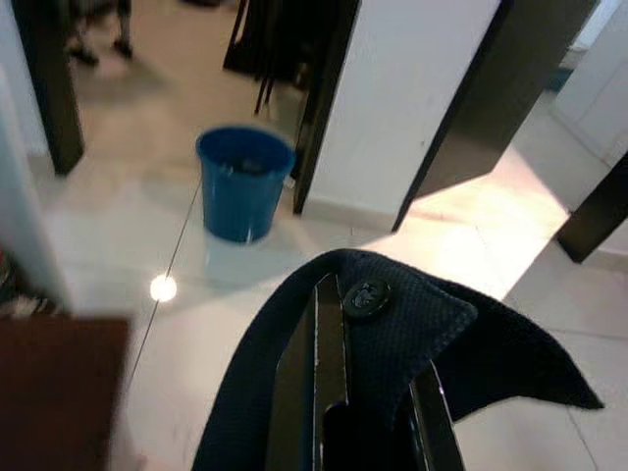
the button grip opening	1.0 centimetres
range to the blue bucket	102.1 centimetres
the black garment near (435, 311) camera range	7.1 centimetres
